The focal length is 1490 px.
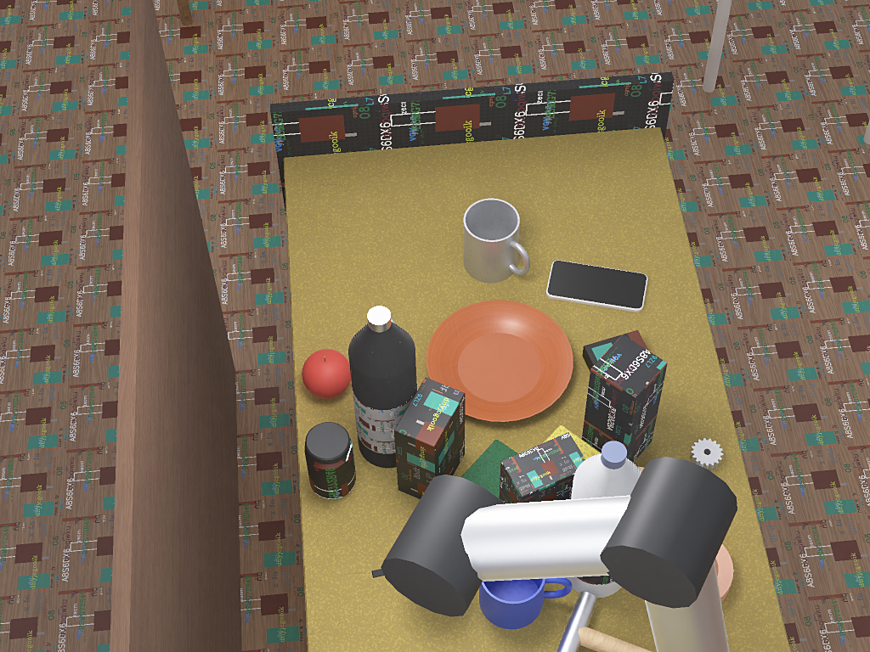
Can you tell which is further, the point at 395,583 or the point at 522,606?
the point at 522,606

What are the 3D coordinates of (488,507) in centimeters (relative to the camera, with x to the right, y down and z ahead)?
(5.4, 18.1, 148.5)

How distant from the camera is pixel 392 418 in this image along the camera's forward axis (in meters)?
2.013

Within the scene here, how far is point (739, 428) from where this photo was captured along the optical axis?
9.517ft

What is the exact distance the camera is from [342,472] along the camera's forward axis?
2034 millimetres

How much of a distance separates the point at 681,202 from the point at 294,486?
1063mm

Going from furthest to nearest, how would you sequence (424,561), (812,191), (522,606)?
(812,191) > (522,606) > (424,561)

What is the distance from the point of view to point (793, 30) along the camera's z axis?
353.5 cm

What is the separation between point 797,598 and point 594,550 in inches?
55.25

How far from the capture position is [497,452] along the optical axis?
6.897ft

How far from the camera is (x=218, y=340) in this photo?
2.717 m

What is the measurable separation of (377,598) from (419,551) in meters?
0.570

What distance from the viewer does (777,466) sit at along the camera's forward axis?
112.21 inches

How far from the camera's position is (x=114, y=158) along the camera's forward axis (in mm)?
3331

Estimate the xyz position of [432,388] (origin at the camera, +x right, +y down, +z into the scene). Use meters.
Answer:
(-0.004, 0.084, 2.002)

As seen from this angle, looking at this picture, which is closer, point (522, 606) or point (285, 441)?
point (522, 606)

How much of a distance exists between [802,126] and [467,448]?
5.176 feet
